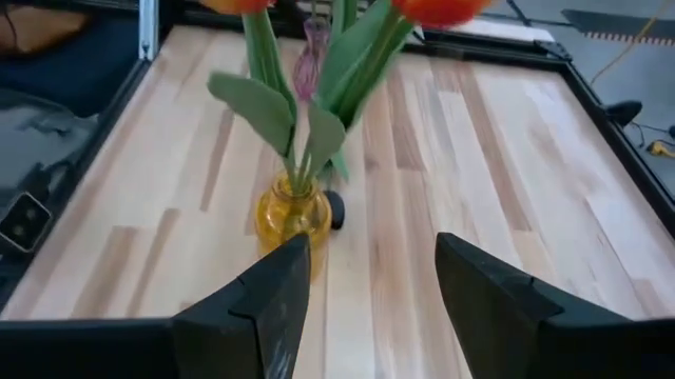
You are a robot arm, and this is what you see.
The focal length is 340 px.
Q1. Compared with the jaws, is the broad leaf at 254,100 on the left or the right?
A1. left

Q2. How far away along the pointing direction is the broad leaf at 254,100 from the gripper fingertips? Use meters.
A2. 0.021 meters

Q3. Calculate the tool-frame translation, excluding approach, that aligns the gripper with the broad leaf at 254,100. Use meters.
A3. left 0.040 meters and up 0.044 meters

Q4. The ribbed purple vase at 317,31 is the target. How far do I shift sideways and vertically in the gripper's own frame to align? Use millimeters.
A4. left 42 millimeters and up 95 millimeters

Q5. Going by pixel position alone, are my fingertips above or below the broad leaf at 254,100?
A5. below

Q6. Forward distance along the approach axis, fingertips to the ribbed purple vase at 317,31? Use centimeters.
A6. 37.7 centimeters

